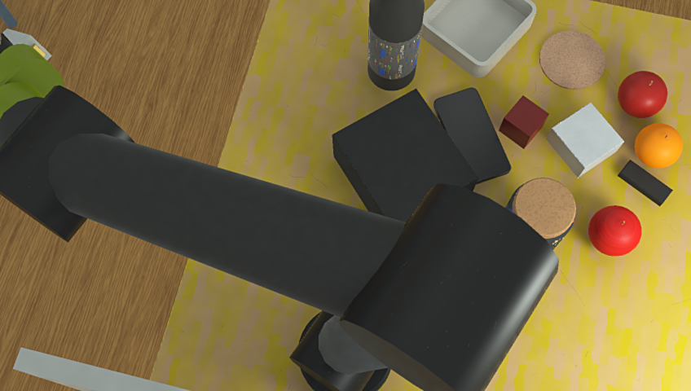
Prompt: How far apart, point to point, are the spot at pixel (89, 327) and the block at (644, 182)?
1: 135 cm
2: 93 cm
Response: 1

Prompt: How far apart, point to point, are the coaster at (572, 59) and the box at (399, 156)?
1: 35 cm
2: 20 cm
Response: 1

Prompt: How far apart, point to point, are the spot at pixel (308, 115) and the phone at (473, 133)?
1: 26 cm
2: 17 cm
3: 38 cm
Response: 1

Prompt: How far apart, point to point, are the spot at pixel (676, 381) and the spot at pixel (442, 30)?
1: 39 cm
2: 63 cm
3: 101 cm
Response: 2

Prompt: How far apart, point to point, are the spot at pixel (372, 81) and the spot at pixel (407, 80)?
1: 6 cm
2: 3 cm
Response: 1

